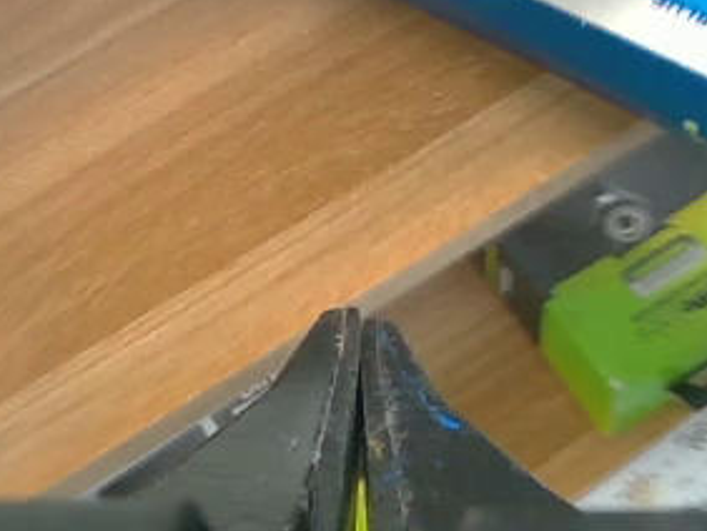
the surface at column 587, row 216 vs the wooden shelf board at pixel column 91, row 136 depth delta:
17.7 cm
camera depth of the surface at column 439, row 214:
19.4 cm
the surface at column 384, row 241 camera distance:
19.4 cm
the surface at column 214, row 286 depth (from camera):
19.6 cm
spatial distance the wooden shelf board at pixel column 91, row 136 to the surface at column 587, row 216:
23.6 cm
